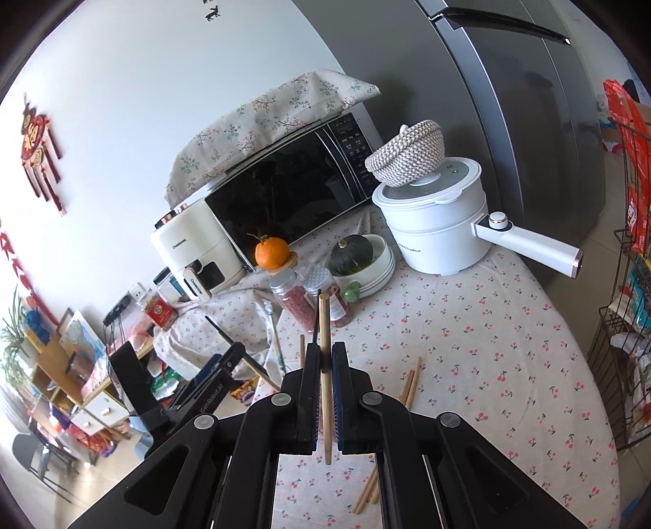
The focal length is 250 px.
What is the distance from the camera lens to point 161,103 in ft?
2.022

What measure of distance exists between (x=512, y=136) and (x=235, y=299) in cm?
83.2

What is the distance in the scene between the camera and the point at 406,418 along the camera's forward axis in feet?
0.223

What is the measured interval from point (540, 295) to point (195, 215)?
0.857 m

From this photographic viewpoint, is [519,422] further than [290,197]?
No

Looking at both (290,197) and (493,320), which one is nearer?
(493,320)

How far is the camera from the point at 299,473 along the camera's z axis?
1.013 feet

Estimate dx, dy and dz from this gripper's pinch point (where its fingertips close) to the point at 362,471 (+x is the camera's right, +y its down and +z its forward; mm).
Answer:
(47, 217, 145)

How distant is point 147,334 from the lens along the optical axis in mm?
818

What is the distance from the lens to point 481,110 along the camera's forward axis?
353 millimetres

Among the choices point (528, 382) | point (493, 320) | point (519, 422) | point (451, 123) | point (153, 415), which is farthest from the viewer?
point (451, 123)

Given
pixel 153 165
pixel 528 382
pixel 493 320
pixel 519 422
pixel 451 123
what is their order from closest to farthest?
pixel 519 422 → pixel 528 382 → pixel 493 320 → pixel 451 123 → pixel 153 165

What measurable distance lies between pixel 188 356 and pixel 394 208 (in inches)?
30.79

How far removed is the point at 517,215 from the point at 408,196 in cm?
30.4

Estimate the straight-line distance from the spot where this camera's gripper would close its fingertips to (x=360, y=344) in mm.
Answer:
350

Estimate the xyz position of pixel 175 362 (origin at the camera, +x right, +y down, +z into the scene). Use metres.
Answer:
(-0.550, 0.276, 0.757)

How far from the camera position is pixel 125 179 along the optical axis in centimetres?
71.0

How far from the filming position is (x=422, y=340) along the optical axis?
40.0 cm

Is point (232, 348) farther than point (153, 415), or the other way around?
point (232, 348)

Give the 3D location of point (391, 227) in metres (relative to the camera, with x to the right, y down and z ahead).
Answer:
(0.129, -0.119, 0.489)

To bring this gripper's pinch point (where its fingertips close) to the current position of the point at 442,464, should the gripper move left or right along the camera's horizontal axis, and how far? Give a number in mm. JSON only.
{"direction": "right", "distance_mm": 33}

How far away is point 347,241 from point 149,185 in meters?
0.841

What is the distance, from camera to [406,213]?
410mm

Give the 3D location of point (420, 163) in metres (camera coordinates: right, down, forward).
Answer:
(0.166, -0.218, 0.386)

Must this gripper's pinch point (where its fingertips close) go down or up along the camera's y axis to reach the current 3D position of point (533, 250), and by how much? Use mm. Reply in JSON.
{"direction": "up", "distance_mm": 90}

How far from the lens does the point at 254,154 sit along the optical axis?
1.803ft

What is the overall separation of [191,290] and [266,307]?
0.264m
